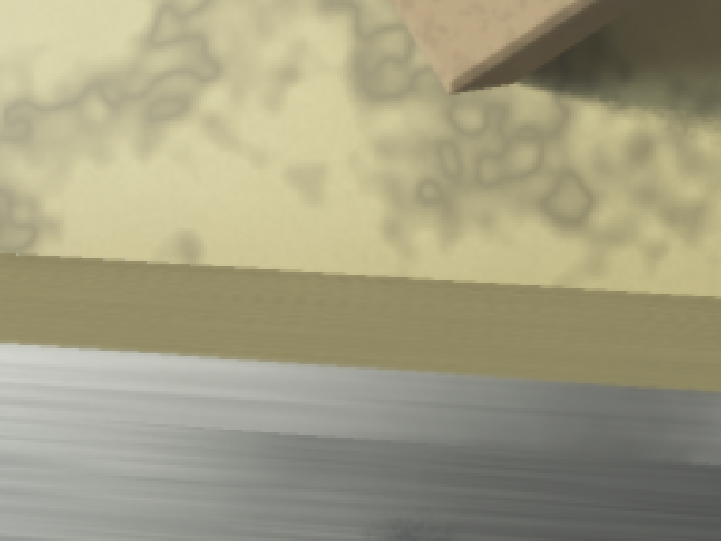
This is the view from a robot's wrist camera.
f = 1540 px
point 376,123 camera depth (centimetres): 18
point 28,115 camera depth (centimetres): 18
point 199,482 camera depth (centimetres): 18
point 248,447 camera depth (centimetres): 18
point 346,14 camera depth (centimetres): 17
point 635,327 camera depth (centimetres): 15
